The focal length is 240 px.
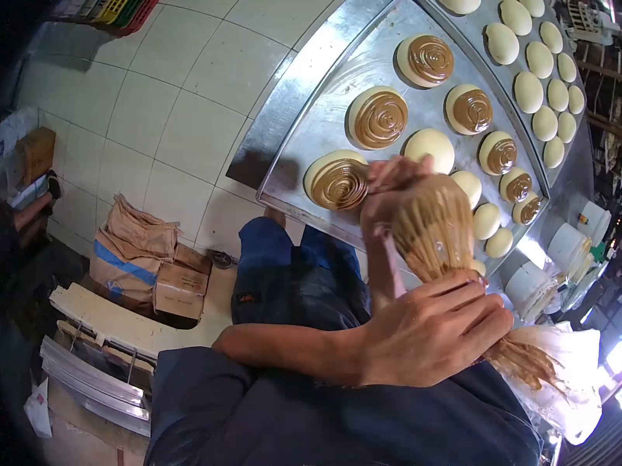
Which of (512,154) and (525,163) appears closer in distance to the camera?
(512,154)

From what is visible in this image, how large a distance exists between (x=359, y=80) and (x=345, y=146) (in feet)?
0.368

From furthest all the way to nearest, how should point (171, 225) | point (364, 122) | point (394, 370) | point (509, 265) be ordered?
1. point (171, 225)
2. point (509, 265)
3. point (364, 122)
4. point (394, 370)

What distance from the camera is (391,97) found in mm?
283

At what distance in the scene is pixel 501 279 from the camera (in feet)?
2.188

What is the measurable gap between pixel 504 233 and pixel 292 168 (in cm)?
55.1

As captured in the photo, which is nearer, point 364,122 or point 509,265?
point 364,122

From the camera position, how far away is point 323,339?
20.4 cm

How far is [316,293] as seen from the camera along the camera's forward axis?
18.38 inches

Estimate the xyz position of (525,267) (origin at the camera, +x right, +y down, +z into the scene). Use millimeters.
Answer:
(820, 128, 634)

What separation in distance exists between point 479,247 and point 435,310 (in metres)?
0.561

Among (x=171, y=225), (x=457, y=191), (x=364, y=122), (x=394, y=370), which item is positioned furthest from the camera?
(x=171, y=225)

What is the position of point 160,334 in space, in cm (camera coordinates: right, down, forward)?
(-57.1, 36.5, 70.1)

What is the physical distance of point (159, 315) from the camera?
2.664ft

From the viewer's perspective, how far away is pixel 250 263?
551mm

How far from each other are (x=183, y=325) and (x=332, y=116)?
3.081 feet

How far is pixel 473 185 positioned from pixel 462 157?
0.062 metres

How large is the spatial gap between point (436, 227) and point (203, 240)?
4.300 feet

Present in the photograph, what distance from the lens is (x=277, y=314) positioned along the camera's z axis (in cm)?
42.1

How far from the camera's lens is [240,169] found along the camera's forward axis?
36.3 centimetres

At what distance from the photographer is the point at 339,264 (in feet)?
2.005

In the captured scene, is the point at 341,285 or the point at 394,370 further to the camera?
the point at 341,285

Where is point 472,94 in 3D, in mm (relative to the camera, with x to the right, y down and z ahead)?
(264, -242, 283)
